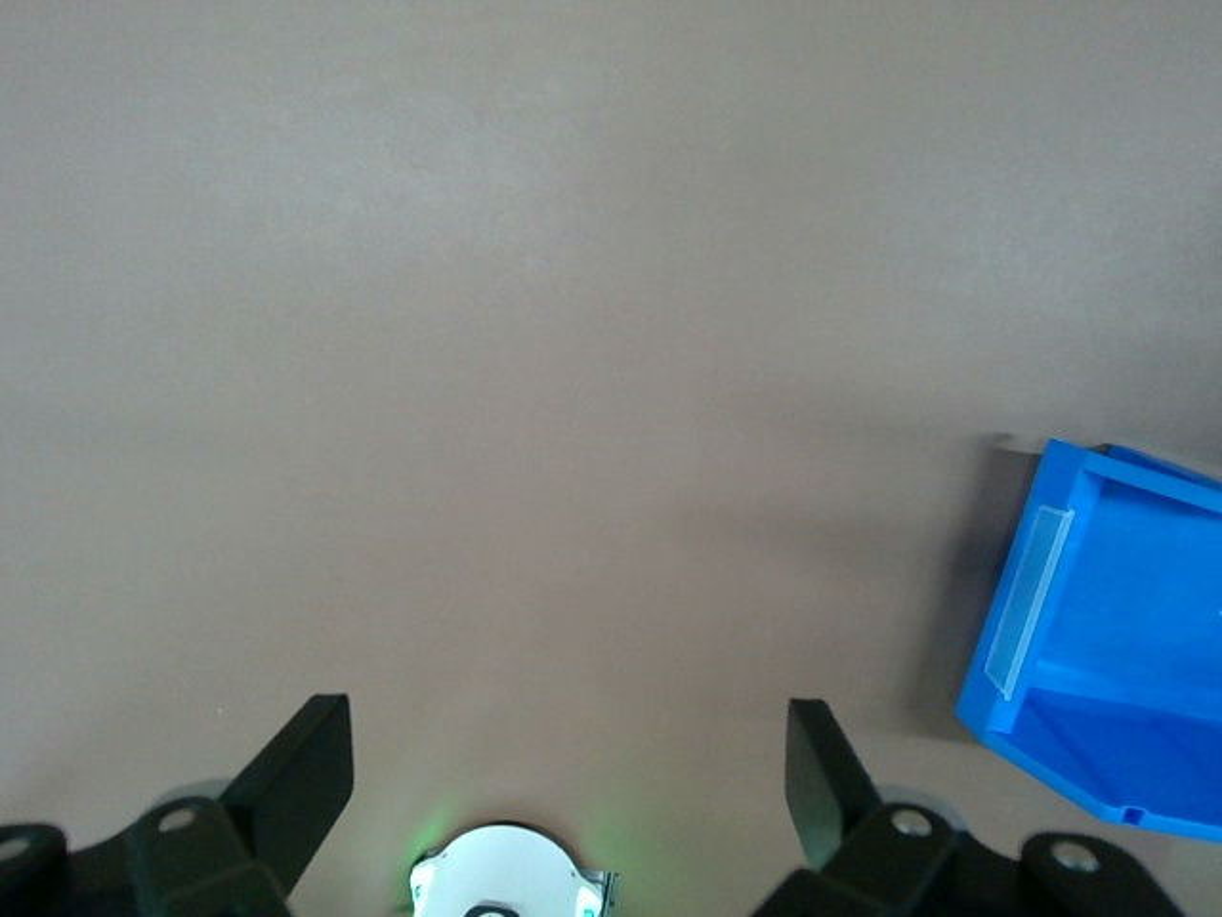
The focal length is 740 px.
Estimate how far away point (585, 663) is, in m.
0.657
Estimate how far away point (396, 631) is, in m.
0.661
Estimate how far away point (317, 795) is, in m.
0.135
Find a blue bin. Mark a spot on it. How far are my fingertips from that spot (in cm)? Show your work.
Where the fingertips would meet: at (570, 746), depth ≈ 16.4 cm
Blue bin: at (1093, 686), depth ≈ 63.4 cm
Forward = object depth − fingertip depth = 63.4 − 16.4 = 47.0 cm
Right of the fingertips ≈ 42.2 cm
Down from the fingertips ≈ 12.8 cm
Total distance = √(forward² + right² + down²) = √(47.0² + 42.2² + 12.8²) = 64.4 cm
